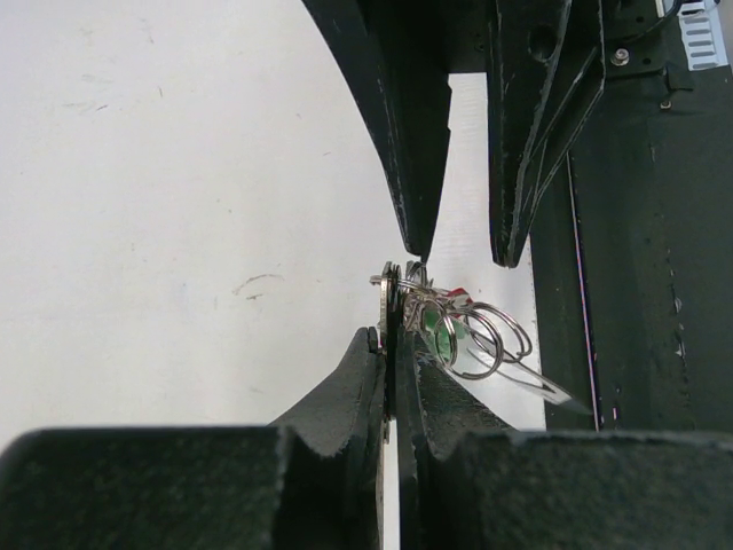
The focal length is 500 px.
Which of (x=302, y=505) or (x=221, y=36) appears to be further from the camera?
(x=221, y=36)

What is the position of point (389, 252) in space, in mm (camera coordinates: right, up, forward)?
(20, 18, 406)

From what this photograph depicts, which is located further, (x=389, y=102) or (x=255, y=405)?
(x=255, y=405)

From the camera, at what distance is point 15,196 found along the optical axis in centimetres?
52.6

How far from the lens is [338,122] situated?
44.7cm

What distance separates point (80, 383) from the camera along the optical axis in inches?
17.87

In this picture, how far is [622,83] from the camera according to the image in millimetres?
384

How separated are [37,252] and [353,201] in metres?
0.32

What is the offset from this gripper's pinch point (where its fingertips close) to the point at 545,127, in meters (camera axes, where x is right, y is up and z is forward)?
(0.050, 0.069, 0.013)

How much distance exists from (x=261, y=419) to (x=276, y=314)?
3.35 inches

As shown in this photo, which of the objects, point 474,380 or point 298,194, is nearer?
point 474,380

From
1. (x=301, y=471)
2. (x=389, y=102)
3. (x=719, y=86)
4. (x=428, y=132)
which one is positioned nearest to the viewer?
(x=301, y=471)

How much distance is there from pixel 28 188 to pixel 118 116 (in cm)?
11.8

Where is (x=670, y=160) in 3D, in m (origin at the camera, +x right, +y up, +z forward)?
(0.232, 0.087, 0.361)

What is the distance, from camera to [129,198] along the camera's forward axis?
19.20 inches

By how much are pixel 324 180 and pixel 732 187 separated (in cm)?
31.9

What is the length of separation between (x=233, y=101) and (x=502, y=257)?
1.274ft

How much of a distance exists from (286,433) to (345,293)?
37.4 centimetres

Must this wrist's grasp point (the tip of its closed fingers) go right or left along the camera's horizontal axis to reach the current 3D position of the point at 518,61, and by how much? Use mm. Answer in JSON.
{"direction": "right", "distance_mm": 31}

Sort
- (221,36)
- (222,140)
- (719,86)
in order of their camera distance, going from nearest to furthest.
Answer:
(719,86), (222,140), (221,36)

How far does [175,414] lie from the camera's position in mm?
423

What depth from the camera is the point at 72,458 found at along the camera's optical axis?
3.4cm

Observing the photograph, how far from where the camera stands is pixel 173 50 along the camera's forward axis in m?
0.52

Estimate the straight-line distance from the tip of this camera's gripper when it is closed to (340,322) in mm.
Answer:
257

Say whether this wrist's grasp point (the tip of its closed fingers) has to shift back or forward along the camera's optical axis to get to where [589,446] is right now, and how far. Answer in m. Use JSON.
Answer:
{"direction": "back", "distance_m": 0.117}

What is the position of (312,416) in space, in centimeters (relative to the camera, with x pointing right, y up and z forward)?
(-0.9, -2.3, 8.2)

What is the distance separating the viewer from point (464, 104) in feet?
1.38
